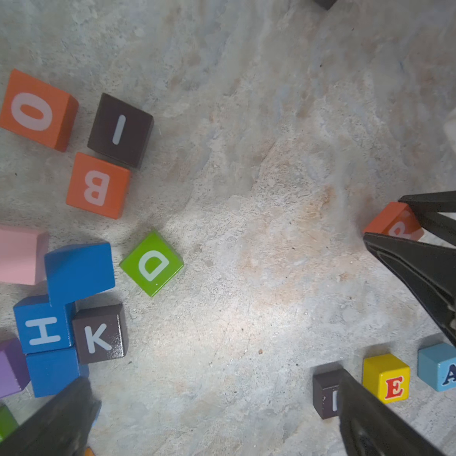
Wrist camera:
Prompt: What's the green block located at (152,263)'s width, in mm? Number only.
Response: 29

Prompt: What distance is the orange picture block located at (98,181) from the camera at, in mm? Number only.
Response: 146

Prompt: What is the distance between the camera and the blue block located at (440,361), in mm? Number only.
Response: 215

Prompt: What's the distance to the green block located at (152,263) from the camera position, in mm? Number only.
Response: 159

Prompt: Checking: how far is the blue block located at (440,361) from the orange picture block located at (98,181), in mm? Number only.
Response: 295

